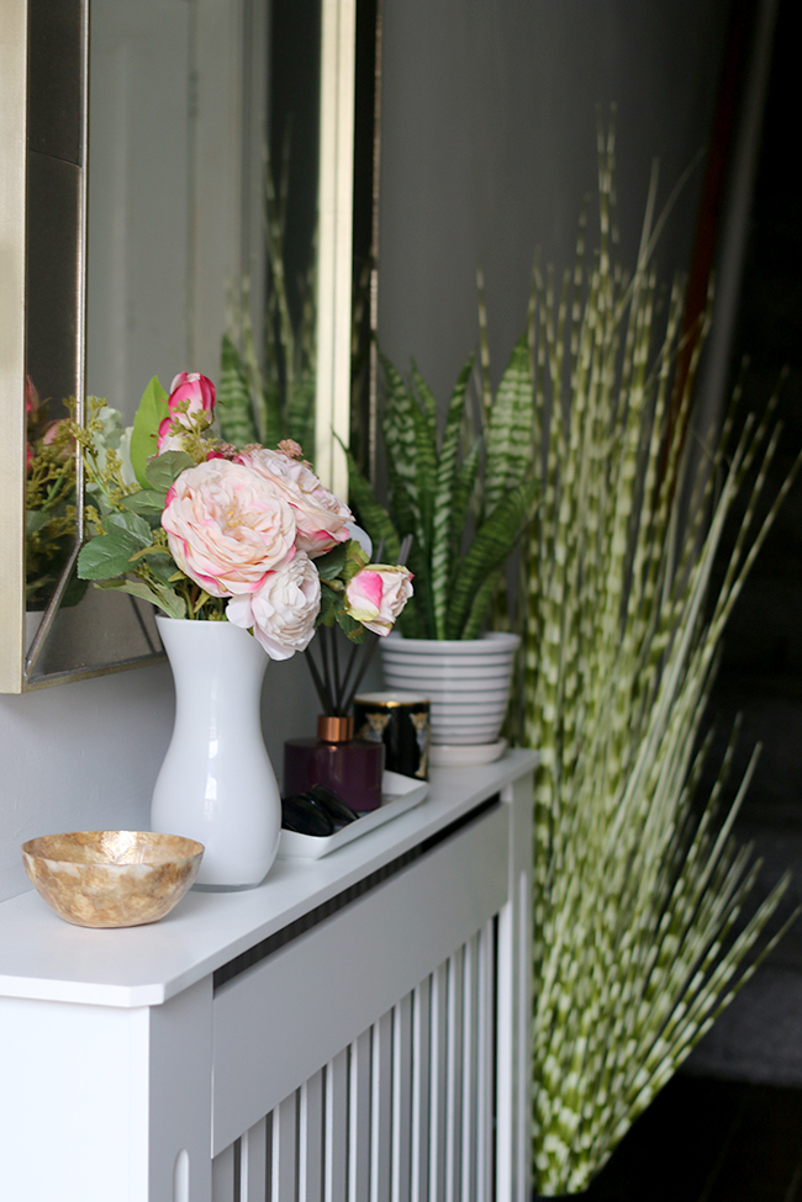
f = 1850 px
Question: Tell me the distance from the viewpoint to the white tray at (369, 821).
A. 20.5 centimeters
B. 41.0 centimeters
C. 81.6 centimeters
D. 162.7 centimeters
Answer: D. 162.7 centimeters

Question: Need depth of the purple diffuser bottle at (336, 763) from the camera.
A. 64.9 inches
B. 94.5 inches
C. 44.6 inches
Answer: A. 64.9 inches

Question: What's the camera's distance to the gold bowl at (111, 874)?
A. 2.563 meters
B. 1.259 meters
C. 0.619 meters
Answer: B. 1.259 meters

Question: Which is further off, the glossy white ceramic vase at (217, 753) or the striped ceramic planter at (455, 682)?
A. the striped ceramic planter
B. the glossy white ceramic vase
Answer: A. the striped ceramic planter

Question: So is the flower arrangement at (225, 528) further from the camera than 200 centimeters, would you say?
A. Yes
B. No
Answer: B. No

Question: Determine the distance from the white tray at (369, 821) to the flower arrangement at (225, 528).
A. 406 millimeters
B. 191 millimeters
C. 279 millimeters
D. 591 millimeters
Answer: A. 406 millimeters

